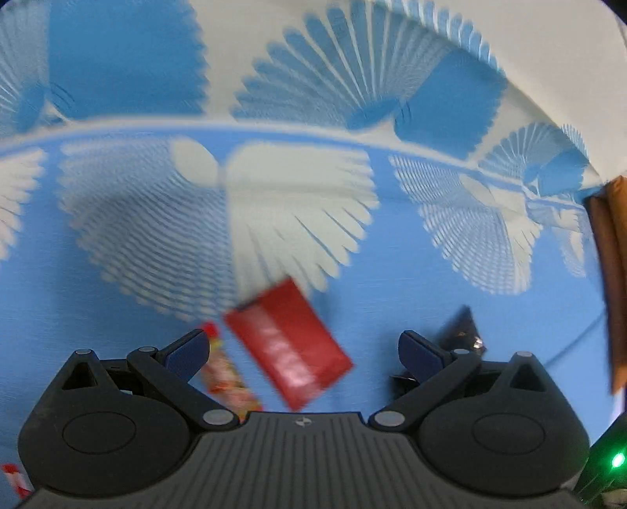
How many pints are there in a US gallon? Eight pints.
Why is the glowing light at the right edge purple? It's actually green.
Less than 0.6 m from the camera: is that where the dark wrapper @ column 463, row 332 is? Yes.
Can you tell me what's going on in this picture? A dark gripper is held over a blue-and-white patterned cloth with a few small shiny packets lying on it.
What's the depth of pixel column 310, row 370 in this frame? 0.181 m.
Between the blue-and-white patterned cloth @ column 391, row 282 and the red packet @ column 289, row 346, which is further from where the shot was taken? The blue-and-white patterned cloth.
I'm checking: the red-and-yellow wrapper @ column 226, row 376 further than 0.3 m from the camera? No.
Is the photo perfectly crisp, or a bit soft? A bit soft and grainy.
